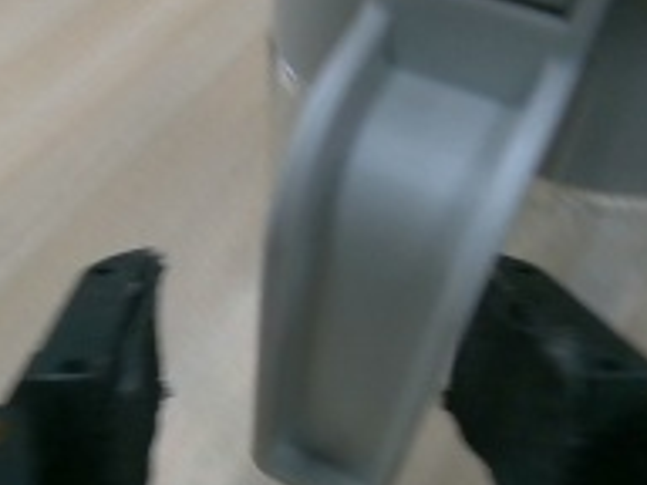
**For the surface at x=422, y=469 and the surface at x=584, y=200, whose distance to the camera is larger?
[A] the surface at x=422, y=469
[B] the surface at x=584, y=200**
[A] the surface at x=422, y=469

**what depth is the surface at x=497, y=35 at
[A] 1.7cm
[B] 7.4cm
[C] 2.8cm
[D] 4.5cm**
[B] 7.4cm

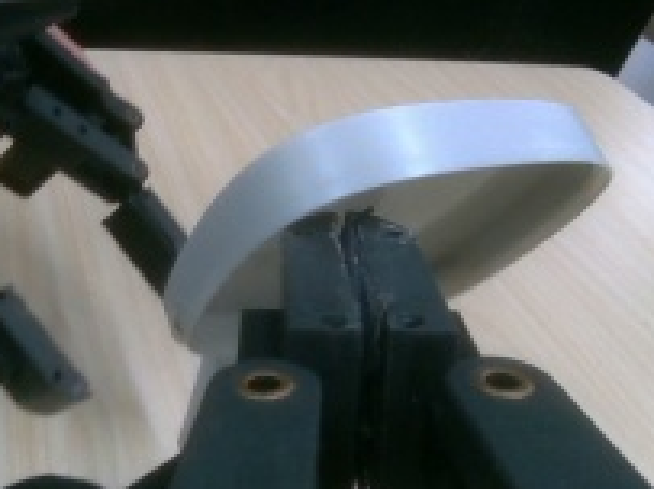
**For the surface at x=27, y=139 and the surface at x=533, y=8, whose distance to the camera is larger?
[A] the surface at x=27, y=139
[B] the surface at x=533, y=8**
[B] the surface at x=533, y=8

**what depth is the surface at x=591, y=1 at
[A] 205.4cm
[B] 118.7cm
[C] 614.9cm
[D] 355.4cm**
[B] 118.7cm

